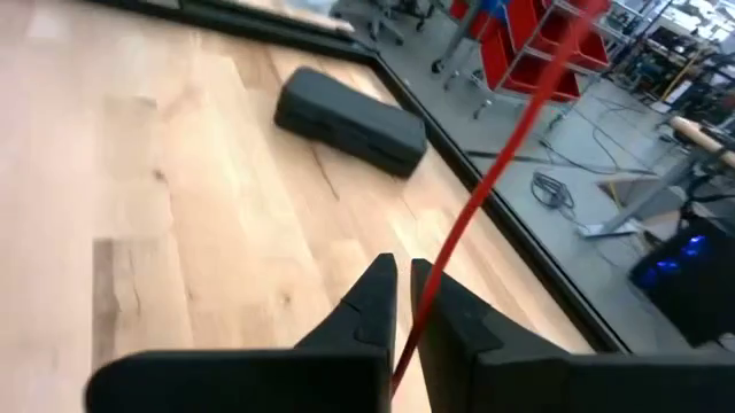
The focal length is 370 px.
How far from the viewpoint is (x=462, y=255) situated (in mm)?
350

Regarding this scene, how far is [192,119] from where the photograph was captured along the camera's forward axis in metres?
0.33

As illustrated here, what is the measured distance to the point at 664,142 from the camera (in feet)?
14.68

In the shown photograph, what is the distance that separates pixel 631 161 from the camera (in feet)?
11.75

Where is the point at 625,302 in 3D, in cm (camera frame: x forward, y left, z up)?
(187.7, -130.4, -47.7)

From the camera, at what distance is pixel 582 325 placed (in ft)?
1.11

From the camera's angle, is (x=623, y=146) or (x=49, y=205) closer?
(x=49, y=205)

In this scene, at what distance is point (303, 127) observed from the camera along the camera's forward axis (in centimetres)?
37.2

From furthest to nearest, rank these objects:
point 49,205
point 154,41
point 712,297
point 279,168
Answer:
point 712,297 → point 154,41 → point 279,168 → point 49,205

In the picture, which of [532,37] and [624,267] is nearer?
[624,267]

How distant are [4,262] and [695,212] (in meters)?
2.59

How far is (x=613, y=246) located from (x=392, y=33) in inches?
102.20

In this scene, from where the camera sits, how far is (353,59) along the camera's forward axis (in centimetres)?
57.7

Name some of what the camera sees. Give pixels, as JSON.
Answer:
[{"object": "reddish-orange cord", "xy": [427, 290]}]

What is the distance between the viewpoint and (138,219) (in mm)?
238

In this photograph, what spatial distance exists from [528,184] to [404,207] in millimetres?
2283

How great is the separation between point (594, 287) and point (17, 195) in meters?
2.16

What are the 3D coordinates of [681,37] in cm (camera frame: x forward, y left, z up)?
(393.9, -333.6, 183.4)
